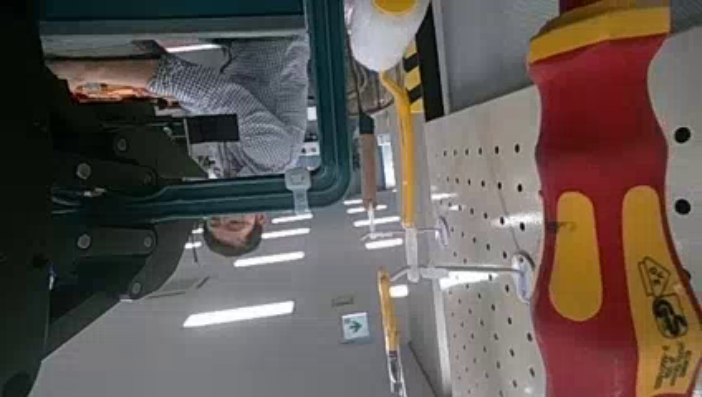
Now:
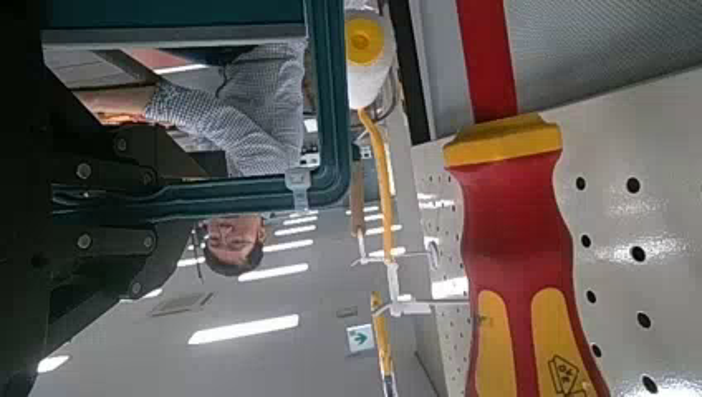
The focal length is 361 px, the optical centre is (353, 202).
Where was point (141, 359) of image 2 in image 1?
[136, 340]
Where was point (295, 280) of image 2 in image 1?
[291, 267]
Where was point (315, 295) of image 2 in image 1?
[311, 282]
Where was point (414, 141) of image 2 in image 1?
[429, 117]
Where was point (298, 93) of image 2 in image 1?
[304, 75]
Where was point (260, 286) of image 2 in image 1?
[257, 272]
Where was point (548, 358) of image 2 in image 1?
[639, 259]
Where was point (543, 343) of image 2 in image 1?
[634, 244]
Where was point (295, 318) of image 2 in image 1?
[290, 304]
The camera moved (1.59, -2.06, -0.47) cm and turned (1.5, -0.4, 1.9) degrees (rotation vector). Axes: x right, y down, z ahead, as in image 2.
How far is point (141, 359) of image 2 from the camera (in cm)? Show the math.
Match in image 1: (136, 340)
Lens distortion: small
Without the rotation = (136, 340) rotated by (-1.5, 0.4, -1.9) degrees = (142, 358)
Disparity in x = 142 - 141 = 1 px, too small to triangulate
Estimated depth ≈ 367.2 cm
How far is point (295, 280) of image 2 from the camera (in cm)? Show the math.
Match in image 1: (291, 267)
Lens distortion: small
Without the rotation = (291, 267) rotated by (-1.5, 0.4, -1.9) degrees = (296, 279)
Disparity in x = 296 - 295 = 1 px, too small to triangulate
Estimated depth ≈ 426.7 cm
